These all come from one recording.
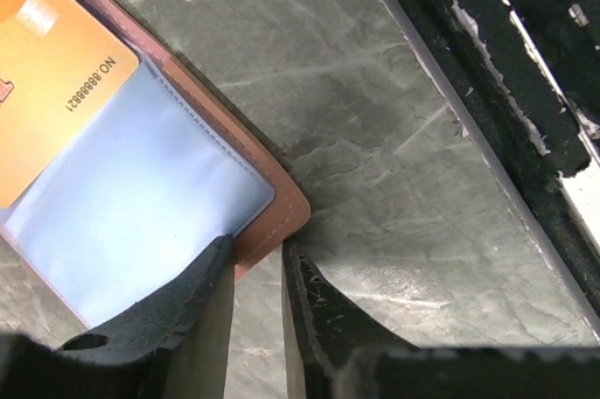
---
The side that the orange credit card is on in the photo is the left.
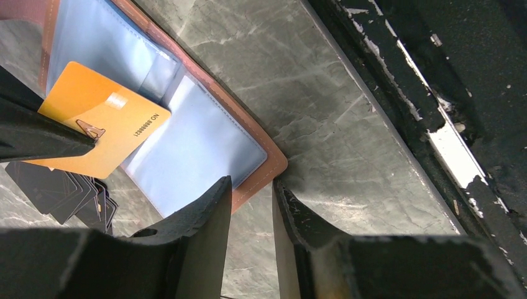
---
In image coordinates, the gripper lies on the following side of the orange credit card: right.
